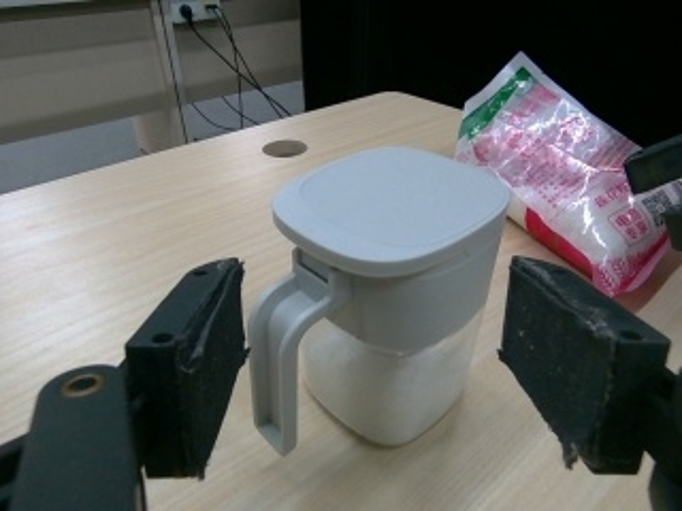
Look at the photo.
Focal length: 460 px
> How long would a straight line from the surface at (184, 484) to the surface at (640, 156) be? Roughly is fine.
I'd say 30 cm.
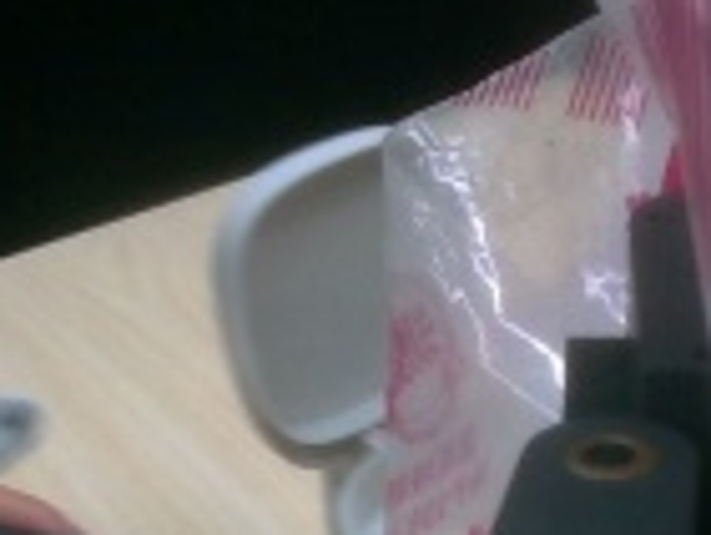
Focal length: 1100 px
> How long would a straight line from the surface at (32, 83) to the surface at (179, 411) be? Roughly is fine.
I'd say 36 cm.
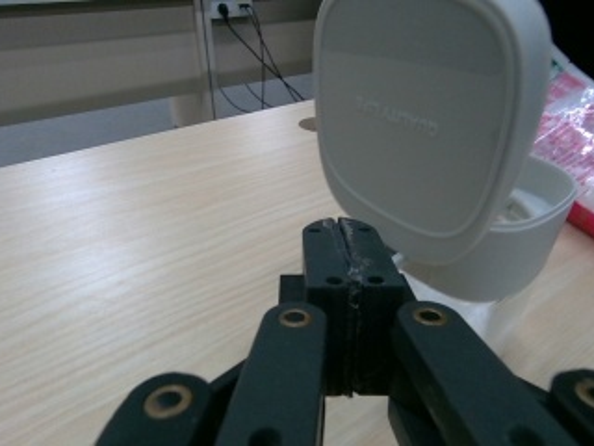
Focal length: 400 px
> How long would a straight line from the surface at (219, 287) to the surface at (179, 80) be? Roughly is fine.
I'd say 142 cm.
